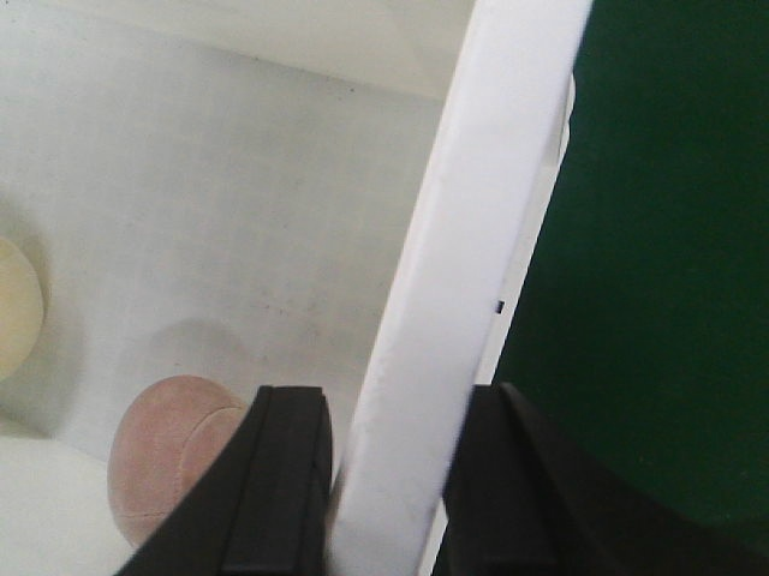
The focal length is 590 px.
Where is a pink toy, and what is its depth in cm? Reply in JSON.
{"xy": [167, 456], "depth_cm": 25.1}
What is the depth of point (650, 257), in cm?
29.4
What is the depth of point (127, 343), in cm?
35.6
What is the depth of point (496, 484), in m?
0.09
